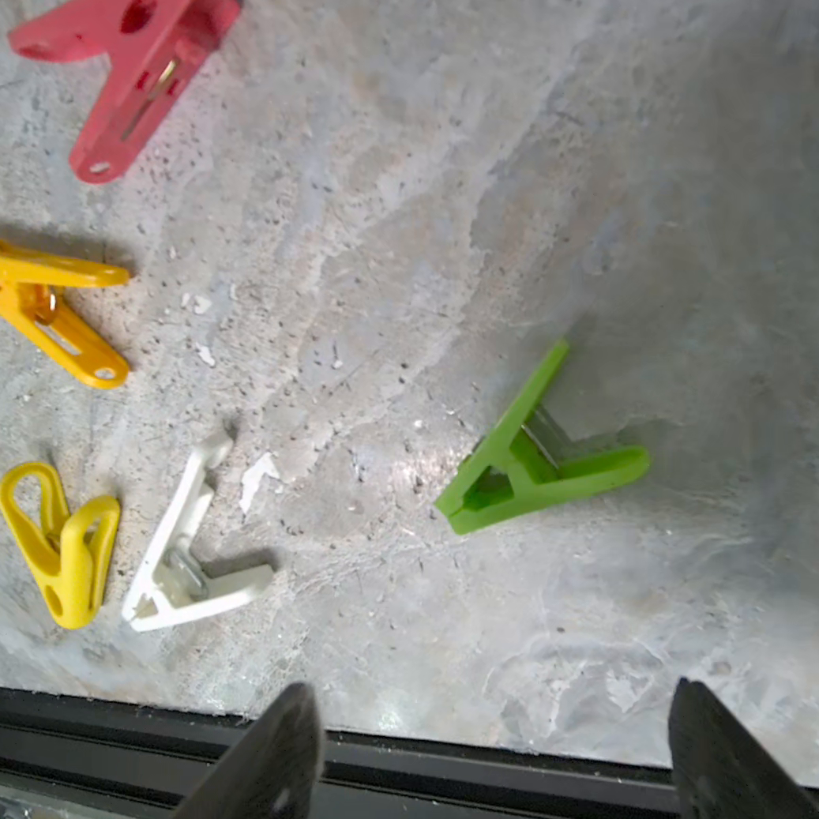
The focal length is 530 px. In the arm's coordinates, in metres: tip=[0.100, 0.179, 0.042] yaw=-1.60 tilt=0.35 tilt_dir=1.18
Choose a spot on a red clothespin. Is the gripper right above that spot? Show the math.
Red clothespin: at (157, 18)
Where the gripper would land: (539, 576)
Gap right in the image: about -0.081 m
Gap up in the image: about 0.113 m
Image right, in the arm's axes = (cos(yaw), sin(yaw)) = (cos(-1.60), sin(-1.60)) = (-0.029, -1.000)
Image up, in the arm's axes = (-sin(yaw), cos(yaw)) = (1.000, -0.029)
Move = gap right * image right + gap up * image up = -0.081 * (-0.029, -1.000) + 0.113 * (1.000, -0.029) = (0.115, 0.078) m
New position = tip + move = (0.100, 0.179) + (0.115, 0.078) = (0.215, 0.257) m
Distance to move = sqrt(0.115^2 + 0.078^2) = 0.139 m
Lined up (within 0.02 m)? 0.139 >= 0.02, so no
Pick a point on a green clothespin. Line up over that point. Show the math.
Green clothespin: at (509, 482)
Where the gripper would land: (539, 576)
Gap right in the image: about -0.006 m
Gap up in the image: about 0.027 m
Image right, in the arm's axes = (cos(yaw), sin(yaw)) = (cos(-1.60), sin(-1.60)) = (-0.029, -1.000)
Image up, in the arm's axes = (-sin(yaw), cos(yaw)) = (1.000, -0.029)
Move = gap right * image right + gap up * image up = -0.006 * (-0.029, -1.000) + 0.027 * (1.000, -0.029) = (0.027, 0.005) m
New position = tip + move = (0.100, 0.179) + (0.027, 0.005) = (0.127, 0.184) m
Distance to move = sqrt(0.027^2 + 0.005^2) = 0.027 m
Already lined up (within 0.02 m)? 0.027 >= 0.02, so no
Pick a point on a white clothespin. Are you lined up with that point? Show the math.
White clothespin: at (173, 595)
Where the gripper would land: (539, 576)
Gap right in the image: about -0.107 m
Gap up in the image: about -0.023 m
Image right, in the arm's axes = (cos(yaw), sin(yaw)) = (cos(-1.60), sin(-1.60)) = (-0.029, -1.000)
Image up, in the arm's axes = (-sin(yaw), cos(yaw)) = (1.000, -0.029)
Move = gap right * image right + gap up * image up = -0.107 * (-0.029, -1.000) + (-0.023) * (1.000, -0.029) = (-0.020, 0.108) m
New position = tip + move = (0.100, 0.179) + (-0.020, 0.108) = (0.080, 0.287) m
Distance to move = sqrt((-0.020)^2 + 0.108^2) = 0.110 m
Lined up (within 0.02 m)? 0.110 >= 0.02, so no
